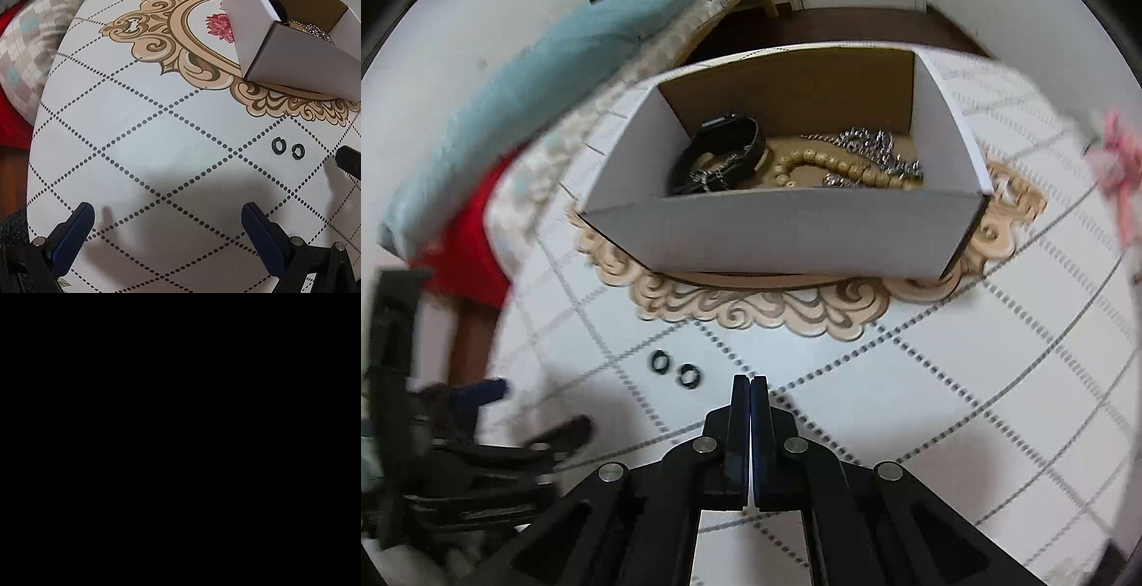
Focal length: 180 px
depth reading for the checked cushion at pixel (32, 50) (centimetres): 15.4
depth reading for the white diamond-patterned table at pixel (154, 140) (centimetres): 13.4
depth reading for the box at pixel (308, 61) (centimetres): 9.9
depth reading for the point at (275, 219) (centimetres): 12.2
depth reading for the point at (250, 89) (centimetres): 14.1
depth reading for the point at (143, 3) (centimetres): 16.3
